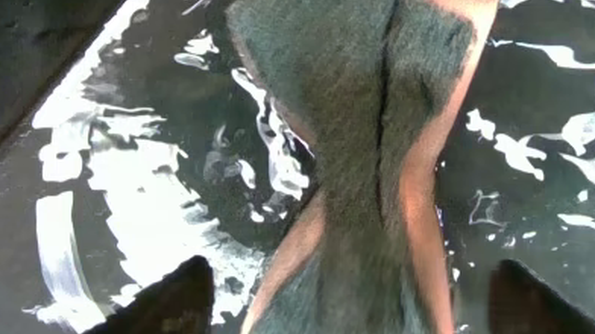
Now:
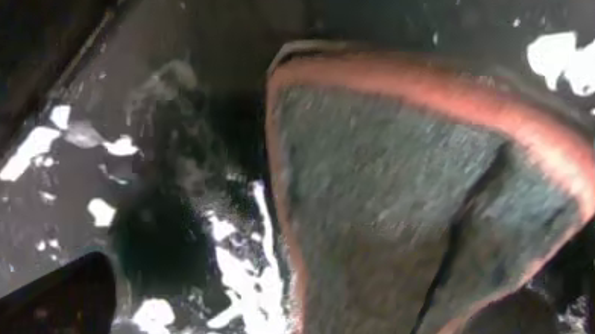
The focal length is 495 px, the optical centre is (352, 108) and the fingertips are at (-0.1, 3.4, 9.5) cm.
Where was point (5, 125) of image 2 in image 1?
[82, 33]
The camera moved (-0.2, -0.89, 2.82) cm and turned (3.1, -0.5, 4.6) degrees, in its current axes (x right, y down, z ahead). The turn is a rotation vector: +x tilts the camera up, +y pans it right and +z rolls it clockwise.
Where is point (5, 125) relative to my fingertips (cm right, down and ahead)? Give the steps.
In image 1: (82, 33)
Lens distortion: small
Without the rotation = (82, 33) rotated by (-3.1, 0.5, -4.6) degrees = (85, 82)
Shift in x = 85 - 5 = 80 px
Pixels from centre = 85 - 352 = -267 px
Depth = (focal length * move right - pixels from centre * move ahead) / shift = (495 * (-0.2) - (-267) * 2.82) / 80 = (-99 - (-752.94)) / 80 = 653.94 / 80 = 8.2 cm
Right of the camera = (x - centre x) * depth / focal length = (5 - 352) * 8.2 / 495 = -5.7 cm
Down from the camera = (y - centre y) * depth / focal length = (125 - 108) * 8.2 / 495 = 0.3 cm
Offset = (right, down, depth) - fingertips = (-5.7, 0.3, 8.2) - (-0.1, 3.4, 9.5) = (-5.6, -3.1, -1.3) cm
Between the fingers? no
